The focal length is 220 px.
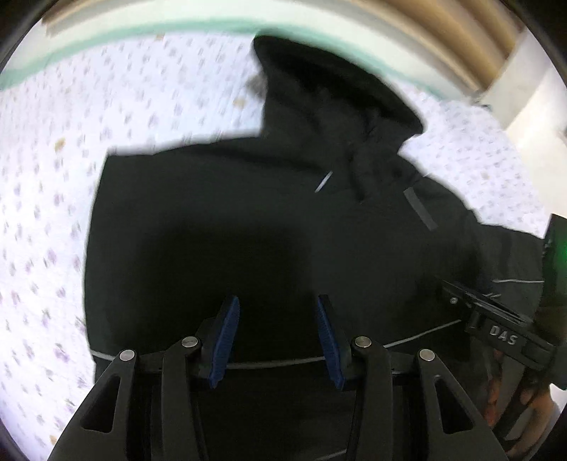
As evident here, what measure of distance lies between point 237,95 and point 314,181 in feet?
0.62

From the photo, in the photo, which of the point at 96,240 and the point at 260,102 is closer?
the point at 96,240

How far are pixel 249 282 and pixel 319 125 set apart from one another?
0.19 m

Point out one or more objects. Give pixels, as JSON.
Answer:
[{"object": "white flower-printed bedsheet", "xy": [53, 199]}]

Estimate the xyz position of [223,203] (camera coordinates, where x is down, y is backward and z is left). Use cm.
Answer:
(-2.9, -16.4, 4.3)

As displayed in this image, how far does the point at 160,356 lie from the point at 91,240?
0.11m

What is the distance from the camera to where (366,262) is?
0.18 m

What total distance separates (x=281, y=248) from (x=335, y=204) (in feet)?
0.24

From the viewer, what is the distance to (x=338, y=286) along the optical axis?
16.8 centimetres

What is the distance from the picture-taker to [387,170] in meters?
0.24

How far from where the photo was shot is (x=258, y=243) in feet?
0.53

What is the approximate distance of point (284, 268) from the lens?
159 millimetres

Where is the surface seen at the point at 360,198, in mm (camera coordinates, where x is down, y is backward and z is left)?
(-44, -211, -82)

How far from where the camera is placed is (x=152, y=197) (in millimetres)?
147

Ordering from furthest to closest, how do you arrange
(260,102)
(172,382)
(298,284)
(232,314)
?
(260,102) > (298,284) > (232,314) > (172,382)

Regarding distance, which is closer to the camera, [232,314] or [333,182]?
[232,314]

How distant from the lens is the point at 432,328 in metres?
0.17

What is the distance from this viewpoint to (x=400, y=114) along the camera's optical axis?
0.27m
